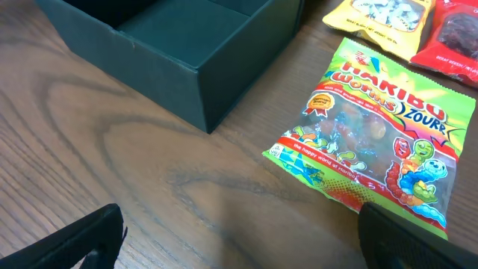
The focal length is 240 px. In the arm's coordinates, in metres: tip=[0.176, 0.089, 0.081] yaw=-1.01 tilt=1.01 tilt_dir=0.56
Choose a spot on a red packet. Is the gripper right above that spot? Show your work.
Red packet: pixel (449, 54)
Spot straight below the gripper: (236, 254)
Gap right in the picture: about 0.216 m
Gap up in the picture: about 0.183 m
Picture right, in the arm's axes = (cos(yaw), sin(yaw)) = (cos(-1.01), sin(-1.01)) = (0.532, -0.847)
Picture up, in the arm's axes = (-sin(yaw), cos(yaw)) = (0.847, 0.532)
Move = gap right * picture right + gap up * picture up = 0.216 * (0.532, -0.847) + 0.183 * (0.847, 0.532) = (0.270, -0.086) m
New position = tip + move = (0.176, 0.089) + (0.270, -0.086) = (0.446, 0.003) m
Length of the move = sqrt(0.270^2 + (-0.086)^2) = 0.283 m
Lined up (within 0.02 m)? 0.283 >= 0.02, so no
